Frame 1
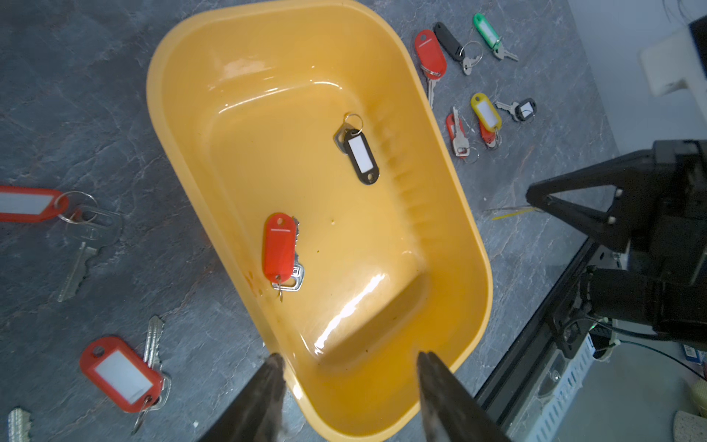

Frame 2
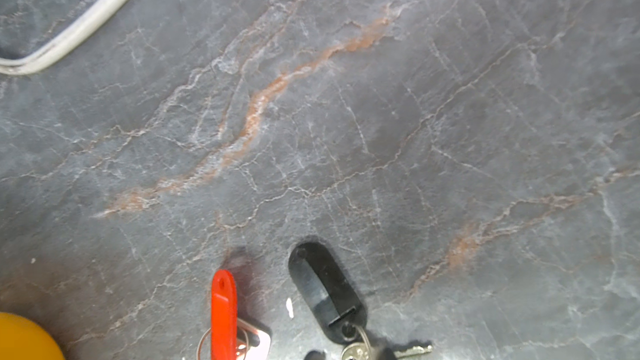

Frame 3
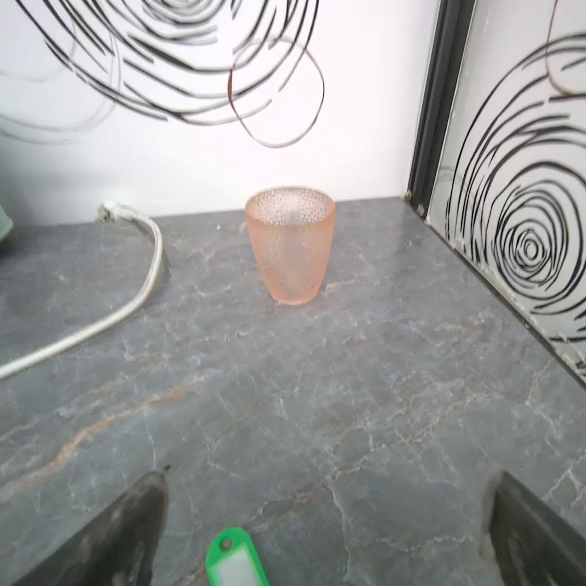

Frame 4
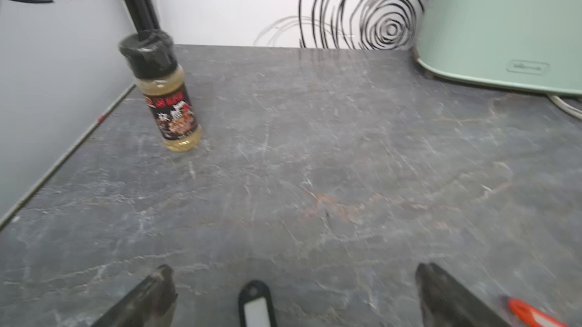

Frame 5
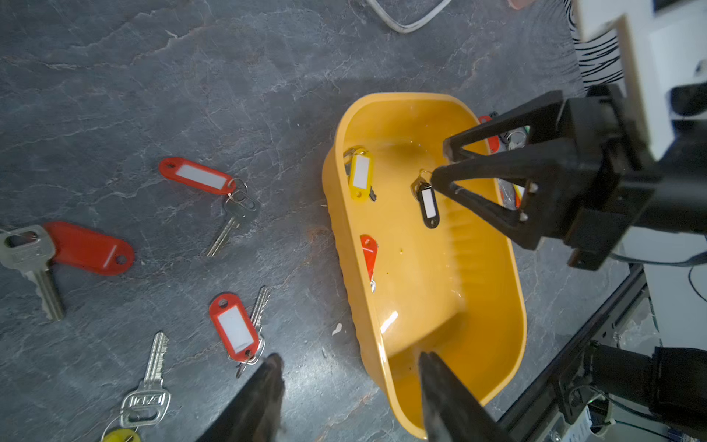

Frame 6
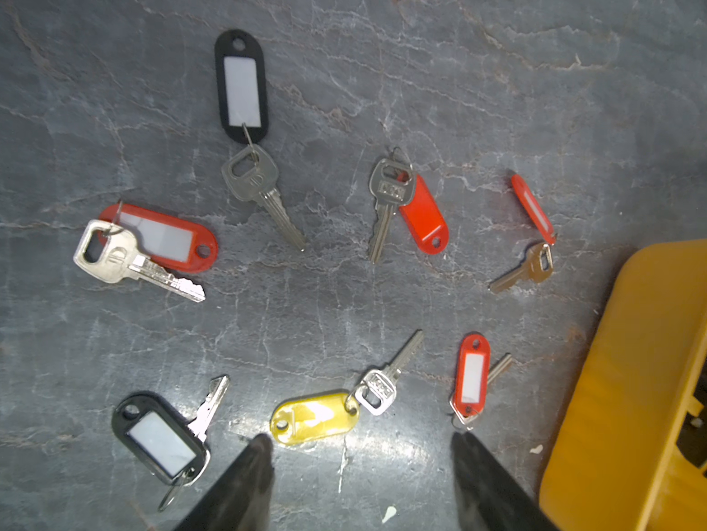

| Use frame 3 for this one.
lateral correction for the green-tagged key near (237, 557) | Left |
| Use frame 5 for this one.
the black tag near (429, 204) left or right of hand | Right |
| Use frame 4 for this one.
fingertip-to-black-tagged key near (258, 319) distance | 0.096 meters |
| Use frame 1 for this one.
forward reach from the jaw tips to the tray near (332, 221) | 0.126 meters |
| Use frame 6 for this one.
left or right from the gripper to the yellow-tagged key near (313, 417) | Left |
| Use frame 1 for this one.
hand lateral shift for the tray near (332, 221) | 0.016 meters to the left |
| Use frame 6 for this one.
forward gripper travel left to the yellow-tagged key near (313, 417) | 0.053 meters |
